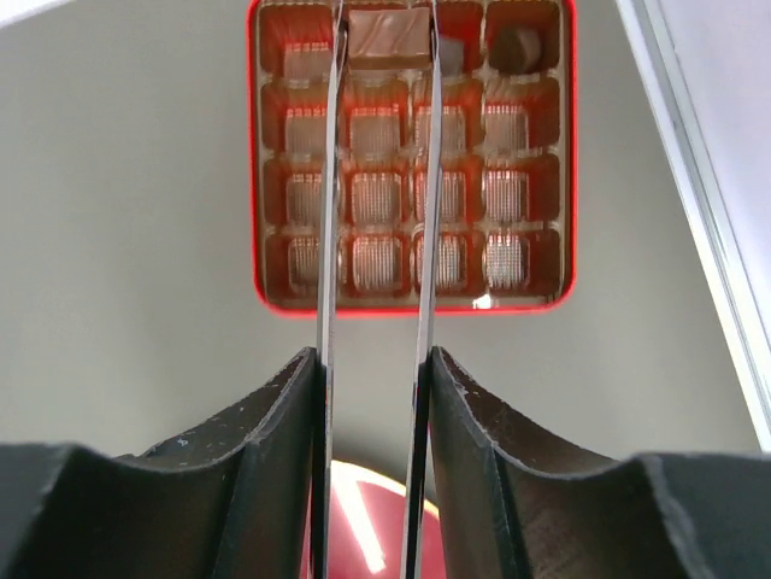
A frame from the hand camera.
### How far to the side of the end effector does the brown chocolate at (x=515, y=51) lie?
Roughly 8.2 centimeters right.

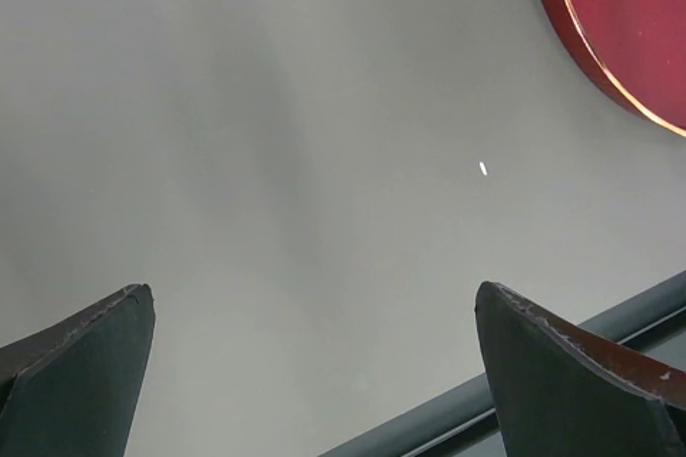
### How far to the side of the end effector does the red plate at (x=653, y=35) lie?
Roughly 20.3 centimeters right.

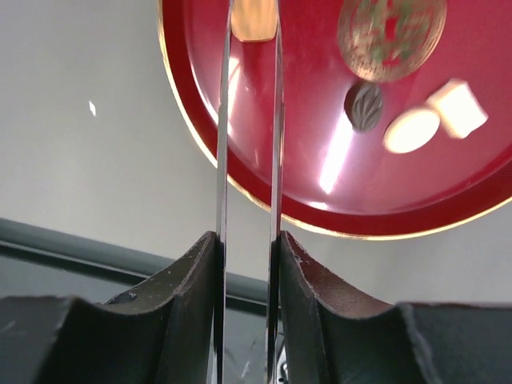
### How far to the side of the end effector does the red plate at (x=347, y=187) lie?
Roughly 7.8 centimeters right.

